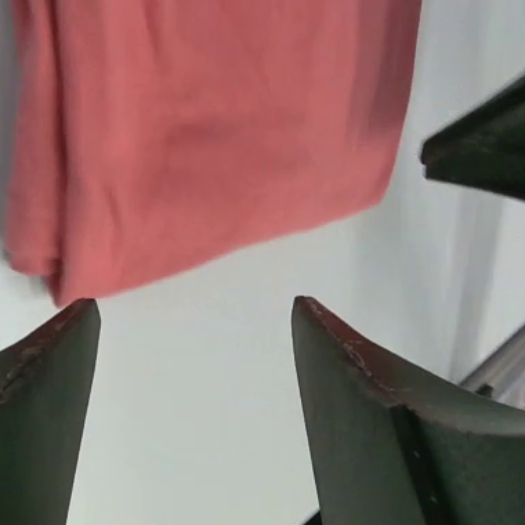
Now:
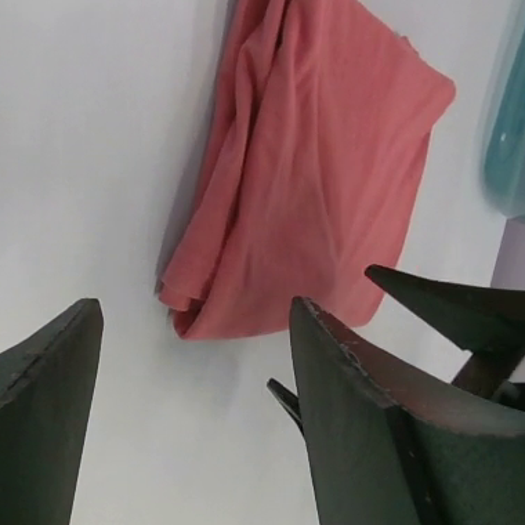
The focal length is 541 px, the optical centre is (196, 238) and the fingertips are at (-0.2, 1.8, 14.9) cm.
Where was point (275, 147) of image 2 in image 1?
[94, 27]
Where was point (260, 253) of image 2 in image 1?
[126, 176]
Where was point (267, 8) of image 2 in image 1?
out of view
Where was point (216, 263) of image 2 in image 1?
[59, 211]
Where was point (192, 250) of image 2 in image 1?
[24, 201]
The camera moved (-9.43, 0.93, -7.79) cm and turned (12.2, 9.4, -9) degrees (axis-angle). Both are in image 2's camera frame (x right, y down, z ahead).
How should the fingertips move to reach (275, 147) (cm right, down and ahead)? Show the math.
Match in image 1: (94, 27)
Lens distortion: small
Corrected for the turn = (94, 27) rotated by (-12.2, -9.4, 9) degrees = (33, 126)
Shift in x = 33 - 275 = -242 px
Pixels from centre = 33 - 196 = -163 px
Depth = (focal length · move right - pixels from centre · move ahead) / shift = (541 · (-9.43) - (-163) · (-7.79)) / (-242) = (-5101.63 - 1269.77) / (-242) = -6371.4 / (-242) = 26.3 cm
Right of the camera = (x - centre x) · depth / focal length = (275 - 196) · 26.3 / 541 = 3.8 cm
Down from the camera = (y - centre y) · depth / focal length = (147 - 238) · 26.3 / 541 = -4.4 cm
Offset = (right, down, depth) - fingertips = (3.8, -4.4, 26.3) - (-0.2, 1.8, 14.9) = (4.0, -6.2, 11.4) cm
Would closing now pinch that exact spot? no
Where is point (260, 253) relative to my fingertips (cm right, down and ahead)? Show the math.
Match in image 1: (126, 176)
Lens distortion: small
Corrected for the turn = (126, 176) rotated by (-12.2, -9.4, 9) degrees = (35, 274)
Shift in x = 35 - 260 = -225 px
Pixels from centre = 35 - 196 = -161 px
Depth = (focal length · move right - pixels from centre · move ahead) / shift = (541 · (-9.43) - (-161) · (-7.79)) / (-225) = (-5101.63 - 1254.19) / (-225) = -6355.82 / (-225) = 28.2 cm
Right of the camera = (x - centre x) · depth / focal length = (260 - 196) · 28.2 / 541 = 3.3 cm
Down from the camera = (y - centre y) · depth / focal length = (253 - 238) · 28.2 / 541 = 0.8 cm
Offset = (right, down, depth) - fingertips = (3.3, 0.8, 28.2) - (-0.2, 1.8, 14.9) = (3.5, -1.0, 13.3) cm
Would closing now pinch that exact spot? no
